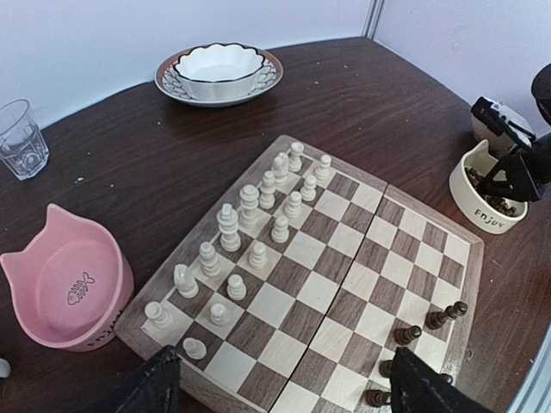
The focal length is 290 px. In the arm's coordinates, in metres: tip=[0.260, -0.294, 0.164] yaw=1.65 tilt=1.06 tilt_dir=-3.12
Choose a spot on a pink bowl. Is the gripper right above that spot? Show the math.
Pink bowl: at (71, 280)
Where the gripper would land: (269, 383)
Error right in the image ≈ -0.200 m
Error up in the image ≈ 0.070 m
Image right, in the arm's axes = (cos(yaw), sin(yaw)) = (cos(1.65), sin(1.65)) = (-0.079, 0.997)
Image up, in the arm's axes = (-sin(yaw), cos(yaw)) = (-0.997, -0.079)
Move = error right × image right + error up × image up = -0.200 × (-0.079, 0.997) + 0.070 × (-0.997, -0.079) = (-0.054, -0.205) m
New position = tip + move = (0.260, -0.294) + (-0.054, -0.205) = (0.206, -0.499) m
Length of the move = √((-0.054)² + (-0.205)²) = 0.212 m
Lined up (within 0.02 m)? 0.212 ≥ 0.02, so no
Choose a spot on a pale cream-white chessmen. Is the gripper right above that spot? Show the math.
Pale cream-white chessmen: at (184, 280)
Where the gripper would land: (269, 383)
Error right in the image ≈ -0.066 m
Error up in the image ≈ 0.067 m
Image right, in the arm's axes = (cos(yaw), sin(yaw)) = (cos(1.65), sin(1.65)) = (-0.079, 0.997)
Image up, in the arm's axes = (-sin(yaw), cos(yaw)) = (-0.997, -0.079)
Move = error right × image right + error up × image up = -0.066 × (-0.079, 0.997) + 0.067 × (-0.997, -0.079) = (-0.062, -0.071) m
New position = tip + move = (0.260, -0.294) + (-0.062, -0.071) = (0.198, -0.365) m
Length of the move = √((-0.062)² + (-0.071)²) = 0.094 m
Lined up (within 0.02 m)? 0.094 ≥ 0.02, so no
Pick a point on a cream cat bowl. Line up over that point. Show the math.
Cream cat bowl: at (483, 215)
Where the gripper would land: (269, 383)
Error right in the image ≈ 0.273 m
Error up in the image ≈ 0.180 m
Image right, in the arm's axes = (cos(yaw), sin(yaw)) = (cos(1.65), sin(1.65)) = (-0.079, 0.997)
Image up, in the arm's axes = (-sin(yaw), cos(yaw)) = (-0.997, -0.079)
Move = error right × image right + error up × image up = 0.273 × (-0.079, 0.997) + 0.180 × (-0.997, -0.079) = (-0.201, 0.258) m
New position = tip + move = (0.260, -0.294) + (-0.201, 0.258) = (0.059, -0.036) m
Length of the move = √((-0.201)² + 0.258²) = 0.327 m
Lined up already (within 0.02 m)? 0.327 ≥ 0.02, so no
